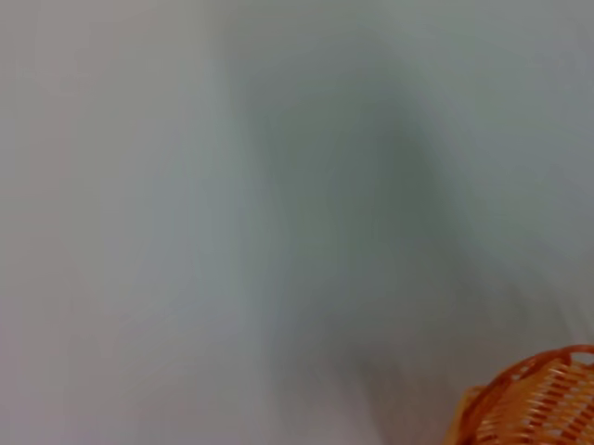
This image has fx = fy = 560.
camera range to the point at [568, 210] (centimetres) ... 33.7
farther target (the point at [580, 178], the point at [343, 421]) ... point at [580, 178]
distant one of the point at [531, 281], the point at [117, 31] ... point at [531, 281]
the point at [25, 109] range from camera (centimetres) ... 23.3
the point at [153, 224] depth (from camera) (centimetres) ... 23.8
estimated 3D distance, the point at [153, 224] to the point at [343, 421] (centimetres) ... 11.6
